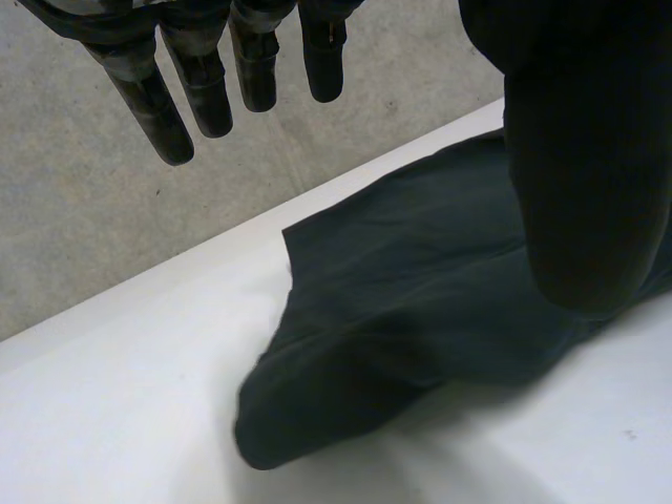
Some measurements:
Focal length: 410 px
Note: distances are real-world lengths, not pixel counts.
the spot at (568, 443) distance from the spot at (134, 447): 24.0 cm
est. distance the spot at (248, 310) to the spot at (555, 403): 26.6 cm
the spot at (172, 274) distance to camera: 56.7 cm
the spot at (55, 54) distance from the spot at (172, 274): 32.5 cm
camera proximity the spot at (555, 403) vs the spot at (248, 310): The spot at (555, 403)
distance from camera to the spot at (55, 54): 53.4 cm
